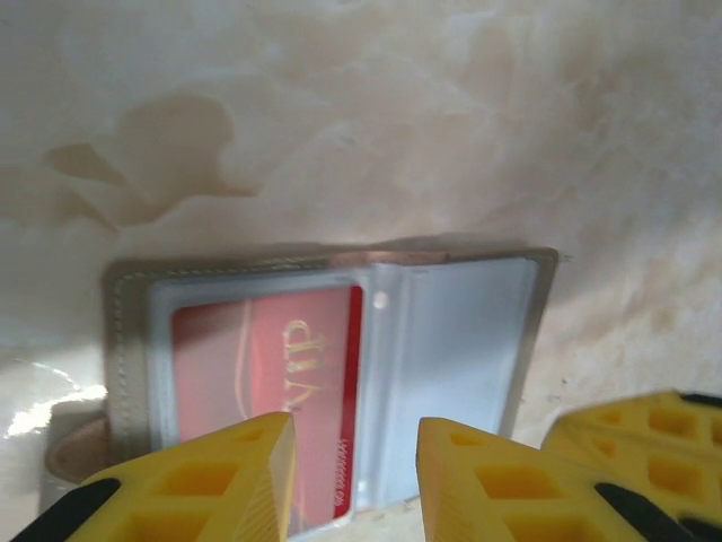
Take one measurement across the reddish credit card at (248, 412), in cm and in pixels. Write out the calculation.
Physical span ≈ 5.4 cm
Opposite edges: (177, 415), (354, 409)
Span in pixels = √((354 − 177)² + (415 − 409)²) = 177 px
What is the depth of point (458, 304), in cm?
15.4
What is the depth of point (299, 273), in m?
0.123
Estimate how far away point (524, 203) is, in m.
0.169
